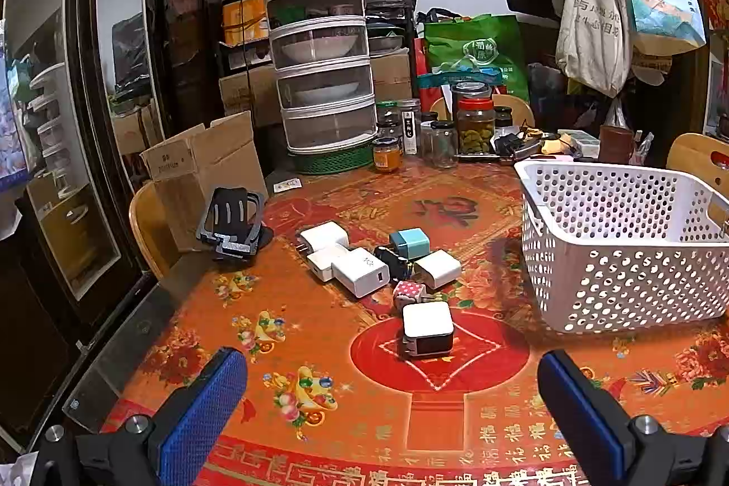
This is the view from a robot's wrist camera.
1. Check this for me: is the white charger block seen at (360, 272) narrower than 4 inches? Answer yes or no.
yes
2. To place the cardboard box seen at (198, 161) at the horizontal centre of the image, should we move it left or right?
right
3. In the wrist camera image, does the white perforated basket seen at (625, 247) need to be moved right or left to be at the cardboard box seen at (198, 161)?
left
